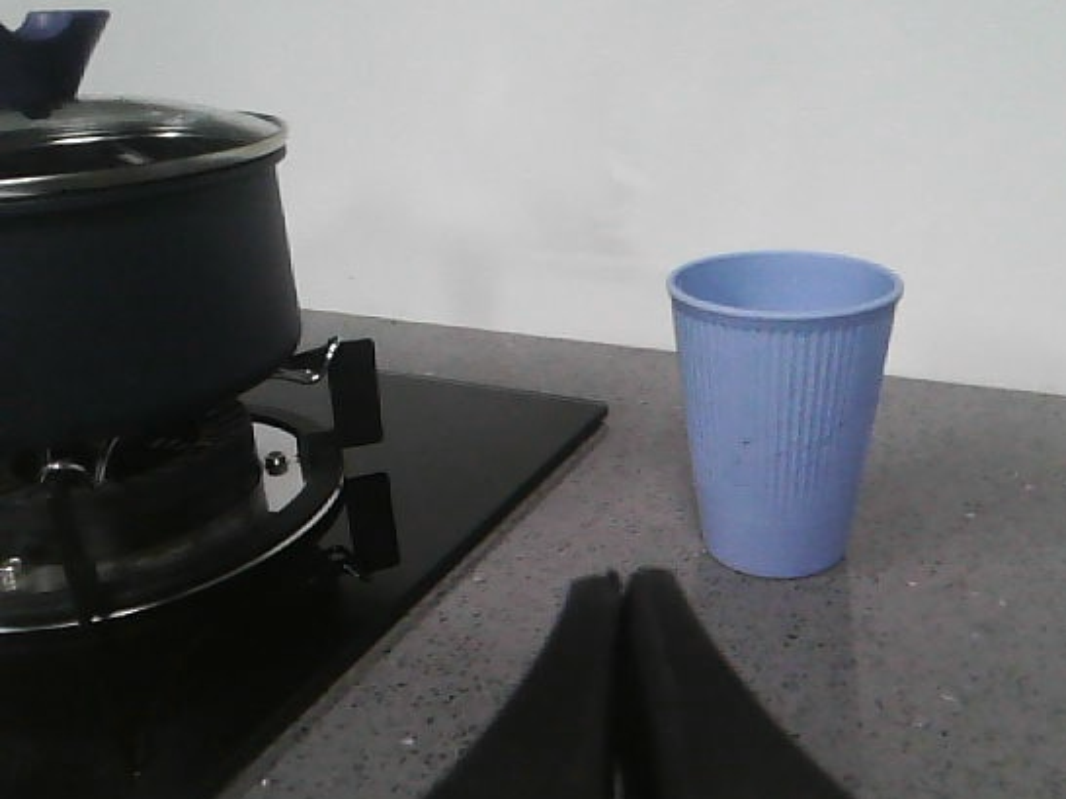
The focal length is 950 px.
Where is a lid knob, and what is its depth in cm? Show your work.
Pixel: (45, 53)
Endpoints: (54, 10), (54, 106)
Apparent span = 106 - 10 = 96 px
Physical span: about 3.3 cm
Depth = focal length * physical span / apparent span = 950 * 3.3 / 96 = 32.7 cm
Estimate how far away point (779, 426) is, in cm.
31.6
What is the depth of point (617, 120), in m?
0.548
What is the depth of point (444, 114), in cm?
58.6
